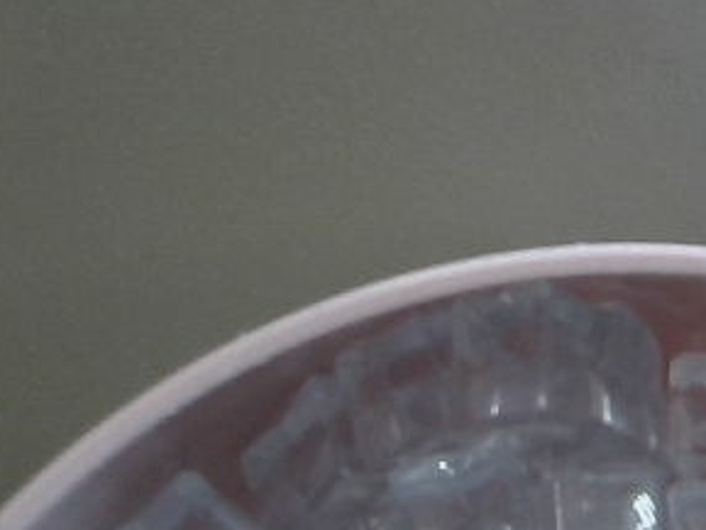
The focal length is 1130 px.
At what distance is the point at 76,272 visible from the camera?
0.770 ft

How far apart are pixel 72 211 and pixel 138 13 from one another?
0.041m

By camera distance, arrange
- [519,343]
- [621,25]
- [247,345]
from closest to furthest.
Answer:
[247,345], [519,343], [621,25]

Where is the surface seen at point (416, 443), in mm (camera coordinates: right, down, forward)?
(10, 28, 183)

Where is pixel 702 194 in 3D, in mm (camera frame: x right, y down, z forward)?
(73, -14, 230)

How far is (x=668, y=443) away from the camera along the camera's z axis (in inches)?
7.09

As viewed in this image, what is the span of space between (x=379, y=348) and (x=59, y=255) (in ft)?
0.274

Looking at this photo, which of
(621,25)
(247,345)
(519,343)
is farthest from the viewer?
(621,25)

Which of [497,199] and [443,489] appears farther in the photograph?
[497,199]

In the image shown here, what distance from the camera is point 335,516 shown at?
0.191 metres

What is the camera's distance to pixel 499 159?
0.754 ft

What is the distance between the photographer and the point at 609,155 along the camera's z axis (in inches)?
9.02

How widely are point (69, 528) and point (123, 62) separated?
98mm

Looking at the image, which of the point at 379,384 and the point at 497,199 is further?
the point at 497,199

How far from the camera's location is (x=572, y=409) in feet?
0.584

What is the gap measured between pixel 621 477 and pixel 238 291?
90mm

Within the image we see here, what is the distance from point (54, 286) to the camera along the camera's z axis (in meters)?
0.235

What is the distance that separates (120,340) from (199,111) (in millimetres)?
48

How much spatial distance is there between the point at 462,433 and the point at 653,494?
0.106 ft

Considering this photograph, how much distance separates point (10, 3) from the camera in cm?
22.9

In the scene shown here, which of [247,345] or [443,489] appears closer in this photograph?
[247,345]

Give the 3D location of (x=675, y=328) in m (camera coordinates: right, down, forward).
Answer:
(0.052, 0.010, 0.179)

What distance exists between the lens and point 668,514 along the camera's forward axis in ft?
0.593
